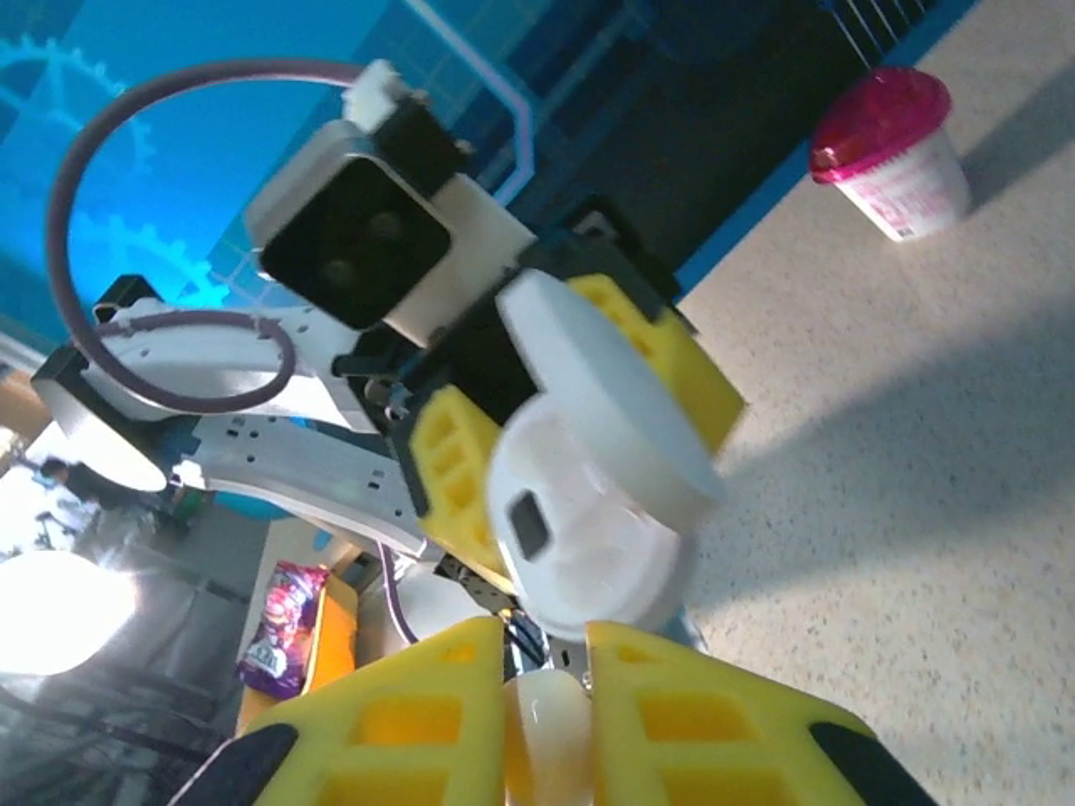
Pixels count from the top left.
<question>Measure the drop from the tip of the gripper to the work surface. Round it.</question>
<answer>12 inches</answer>
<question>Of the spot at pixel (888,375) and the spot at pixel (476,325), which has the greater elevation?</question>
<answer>the spot at pixel (476,325)</answer>
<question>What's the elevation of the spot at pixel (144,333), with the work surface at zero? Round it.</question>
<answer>15 inches</answer>
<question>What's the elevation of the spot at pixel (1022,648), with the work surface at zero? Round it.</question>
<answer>0 inches</answer>
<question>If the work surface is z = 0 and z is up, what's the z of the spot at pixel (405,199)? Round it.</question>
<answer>14 inches</answer>
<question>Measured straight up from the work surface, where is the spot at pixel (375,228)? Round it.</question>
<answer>14 inches</answer>
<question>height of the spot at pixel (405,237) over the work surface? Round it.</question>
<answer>14 inches</answer>
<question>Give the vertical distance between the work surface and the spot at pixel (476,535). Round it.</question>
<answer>12 inches</answer>
